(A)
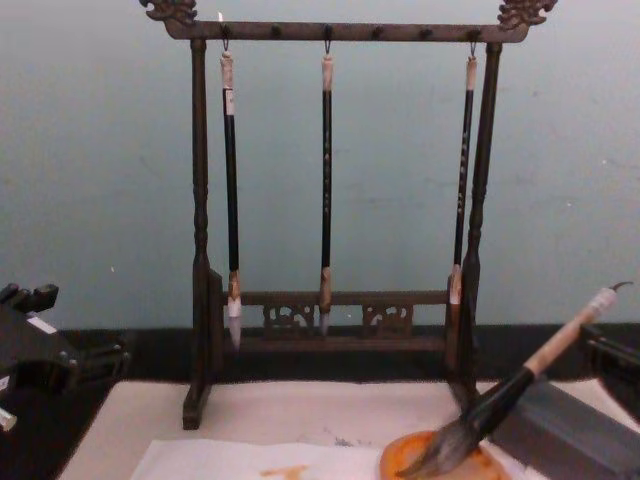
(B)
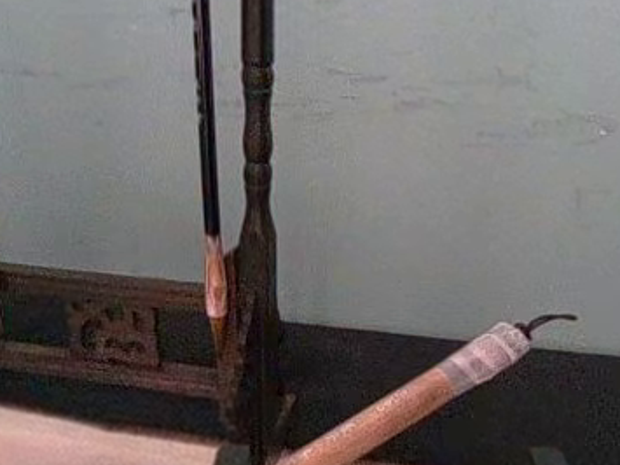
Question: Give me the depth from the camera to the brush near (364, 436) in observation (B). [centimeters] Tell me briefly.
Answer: Around 24.5 cm.

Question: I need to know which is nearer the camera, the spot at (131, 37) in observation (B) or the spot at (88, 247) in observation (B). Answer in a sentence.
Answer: The spot at (131, 37) in observation (B) is nearer.

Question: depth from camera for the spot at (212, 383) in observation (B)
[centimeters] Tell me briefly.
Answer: Estimated at 33.5 cm.

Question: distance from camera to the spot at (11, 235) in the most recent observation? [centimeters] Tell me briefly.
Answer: Close to 57.5 cm.

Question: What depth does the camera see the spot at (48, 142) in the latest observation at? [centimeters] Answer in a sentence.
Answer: I'd say 53.4 cm.

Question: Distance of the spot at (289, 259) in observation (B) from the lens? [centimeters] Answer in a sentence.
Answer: It's 51.4 cm away.

